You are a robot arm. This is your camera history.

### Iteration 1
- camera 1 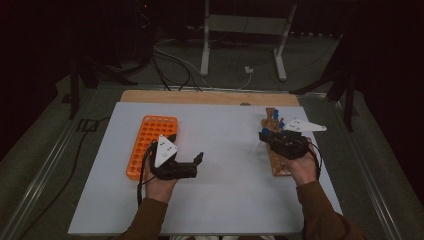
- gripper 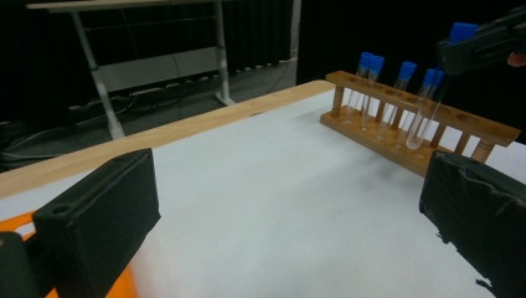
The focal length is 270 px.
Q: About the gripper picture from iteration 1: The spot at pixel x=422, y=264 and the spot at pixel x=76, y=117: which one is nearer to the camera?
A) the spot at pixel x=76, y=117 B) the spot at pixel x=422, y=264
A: B
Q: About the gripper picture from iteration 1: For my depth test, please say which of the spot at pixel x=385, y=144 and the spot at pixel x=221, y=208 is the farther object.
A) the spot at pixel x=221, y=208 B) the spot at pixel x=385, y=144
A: B

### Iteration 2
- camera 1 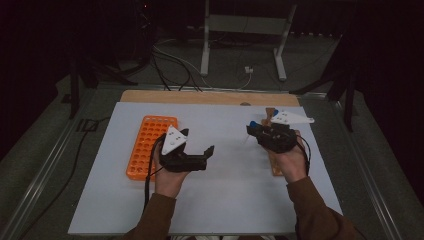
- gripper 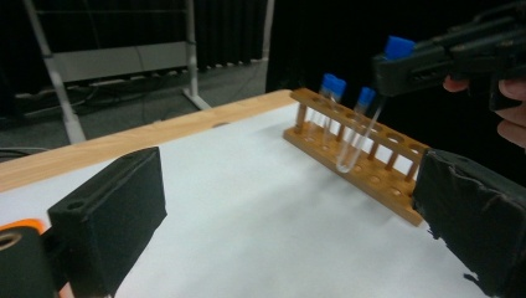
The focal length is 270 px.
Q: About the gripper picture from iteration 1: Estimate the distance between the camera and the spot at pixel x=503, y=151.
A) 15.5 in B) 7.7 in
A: A
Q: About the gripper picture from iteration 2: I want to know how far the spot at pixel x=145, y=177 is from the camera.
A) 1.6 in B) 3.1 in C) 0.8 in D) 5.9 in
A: B
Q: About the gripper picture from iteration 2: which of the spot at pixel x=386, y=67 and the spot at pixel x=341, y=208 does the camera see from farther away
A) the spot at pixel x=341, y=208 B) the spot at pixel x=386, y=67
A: A
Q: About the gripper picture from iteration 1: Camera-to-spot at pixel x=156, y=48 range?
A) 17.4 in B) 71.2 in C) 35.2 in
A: B
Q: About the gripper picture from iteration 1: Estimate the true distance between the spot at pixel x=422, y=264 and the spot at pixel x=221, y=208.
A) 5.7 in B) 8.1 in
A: B
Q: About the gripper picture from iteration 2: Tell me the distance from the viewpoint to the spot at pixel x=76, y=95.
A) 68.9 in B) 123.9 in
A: A
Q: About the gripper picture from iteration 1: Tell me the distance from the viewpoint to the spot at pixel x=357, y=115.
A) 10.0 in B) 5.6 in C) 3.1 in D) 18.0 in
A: D
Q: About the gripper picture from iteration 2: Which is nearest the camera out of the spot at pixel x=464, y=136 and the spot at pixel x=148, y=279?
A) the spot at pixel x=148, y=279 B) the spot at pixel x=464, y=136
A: A
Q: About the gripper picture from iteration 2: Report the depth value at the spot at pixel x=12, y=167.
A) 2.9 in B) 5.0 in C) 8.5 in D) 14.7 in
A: D
